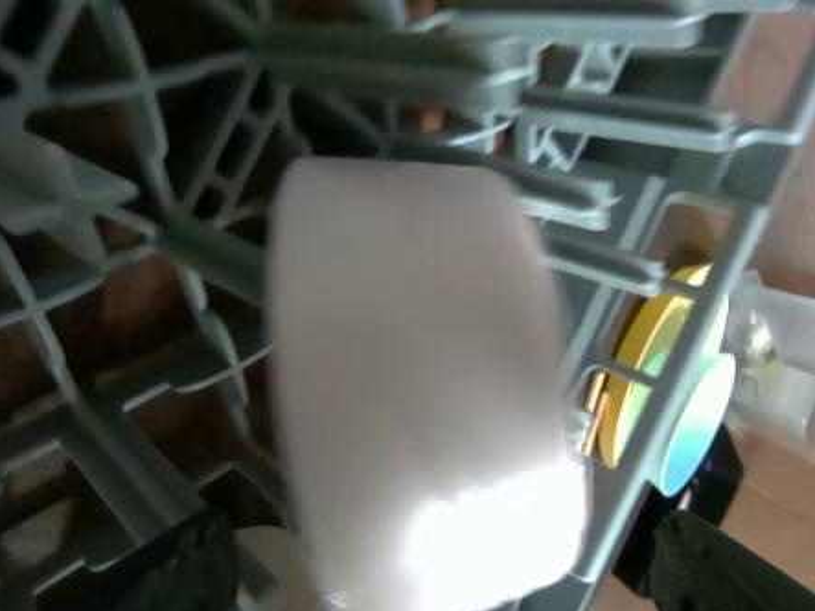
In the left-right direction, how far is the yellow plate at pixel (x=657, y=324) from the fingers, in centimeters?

15.3 cm right

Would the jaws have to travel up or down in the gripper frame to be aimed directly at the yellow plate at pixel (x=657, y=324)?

down

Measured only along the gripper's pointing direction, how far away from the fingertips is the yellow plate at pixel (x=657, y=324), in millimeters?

308 mm

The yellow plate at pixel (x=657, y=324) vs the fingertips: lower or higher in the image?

higher

